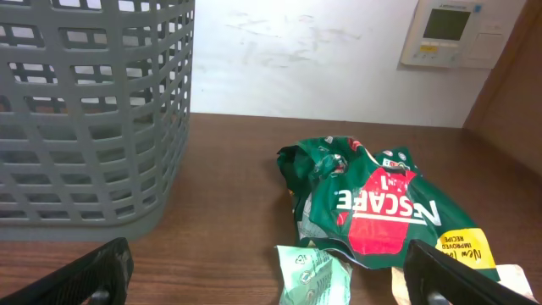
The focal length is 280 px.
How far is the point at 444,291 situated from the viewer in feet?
0.243

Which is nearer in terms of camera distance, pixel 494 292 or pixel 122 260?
pixel 494 292

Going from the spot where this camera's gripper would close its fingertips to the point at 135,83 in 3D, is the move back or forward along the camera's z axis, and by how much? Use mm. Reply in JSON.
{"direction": "forward", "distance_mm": 115}

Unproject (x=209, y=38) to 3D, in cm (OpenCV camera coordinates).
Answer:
(-11.5, -22.1, 53.7)

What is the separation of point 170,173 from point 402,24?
0.516 metres

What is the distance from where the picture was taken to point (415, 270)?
0.088 metres

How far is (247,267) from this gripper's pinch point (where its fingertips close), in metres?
0.207

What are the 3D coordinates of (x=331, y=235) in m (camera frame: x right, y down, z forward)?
(0.061, 0.082, 0.268)

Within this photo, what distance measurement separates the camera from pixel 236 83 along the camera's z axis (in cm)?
58.6

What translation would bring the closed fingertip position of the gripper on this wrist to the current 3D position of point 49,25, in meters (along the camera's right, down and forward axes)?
(-0.133, -0.111, 0.071)

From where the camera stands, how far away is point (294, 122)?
61.4cm

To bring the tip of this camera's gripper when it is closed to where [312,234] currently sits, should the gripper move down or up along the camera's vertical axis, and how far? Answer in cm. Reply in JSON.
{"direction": "down", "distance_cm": 4.8}

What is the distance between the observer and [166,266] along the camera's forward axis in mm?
276

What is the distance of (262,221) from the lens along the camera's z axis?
34.2 cm

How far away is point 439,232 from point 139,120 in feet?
1.051

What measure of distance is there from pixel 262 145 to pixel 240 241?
9.14 inches

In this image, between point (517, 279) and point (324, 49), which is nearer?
point (517, 279)

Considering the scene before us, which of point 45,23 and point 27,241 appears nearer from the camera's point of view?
point 45,23

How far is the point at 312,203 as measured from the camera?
0.953 ft

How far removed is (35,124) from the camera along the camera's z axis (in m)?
0.199

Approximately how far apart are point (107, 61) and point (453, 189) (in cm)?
49.8

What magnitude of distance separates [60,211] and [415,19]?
640mm

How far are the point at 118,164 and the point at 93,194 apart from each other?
0.169ft

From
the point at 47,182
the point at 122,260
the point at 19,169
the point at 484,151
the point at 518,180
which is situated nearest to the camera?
the point at 122,260

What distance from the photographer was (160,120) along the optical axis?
249 mm

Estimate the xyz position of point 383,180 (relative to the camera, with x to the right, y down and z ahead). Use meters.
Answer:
(0.126, 0.031, 0.301)

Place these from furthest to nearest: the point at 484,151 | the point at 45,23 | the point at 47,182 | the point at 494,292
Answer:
the point at 484,151 > the point at 47,182 > the point at 45,23 > the point at 494,292
